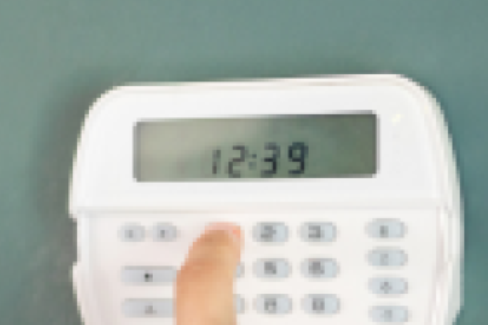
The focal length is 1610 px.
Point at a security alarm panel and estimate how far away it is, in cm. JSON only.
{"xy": [297, 261], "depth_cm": 63.9}
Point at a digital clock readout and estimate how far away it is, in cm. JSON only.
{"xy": [257, 149], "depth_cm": 64.6}
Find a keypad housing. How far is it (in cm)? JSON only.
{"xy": [285, 296], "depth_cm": 64.0}
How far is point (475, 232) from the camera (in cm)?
63.8
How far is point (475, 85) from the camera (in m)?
0.636
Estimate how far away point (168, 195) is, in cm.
65.2
